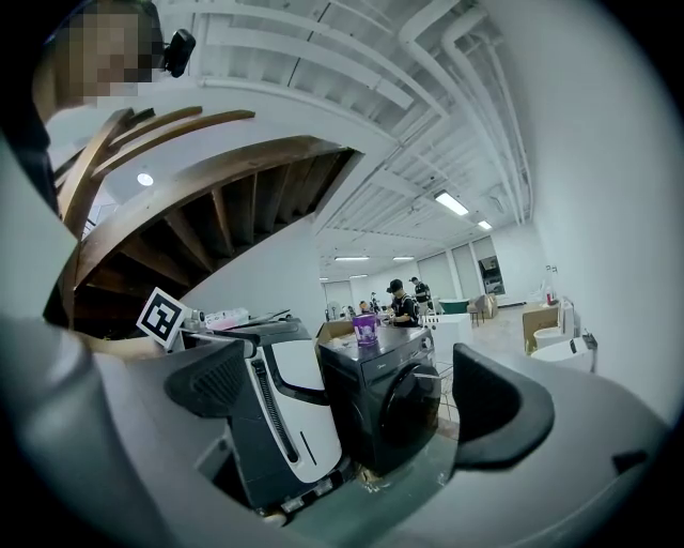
**How far off is the machine seen at [375, 412] from the spot at pixel [393, 243]? Answer in m. Roughly is fine.**
4.4 m

**Along the viewing direction, how far away is the machine seen at [375, 412]? Answer in m. Roughly is fine.**
0.6 m

**How do the spot at pixel [393, 243] and the spot at pixel [361, 194] compare, which is closer to the camera?**
the spot at pixel [361, 194]

**How long would a straight line from the spot at pixel [346, 242] to the spot at pixel [338, 234] be? Answer in m. Roughly is fine.**
0.5 m

**What's the spatial distance between the spot at pixel [329, 419] and the spot at pixel [339, 247]? Answer in m. Roughly is fine.**
3.8 m

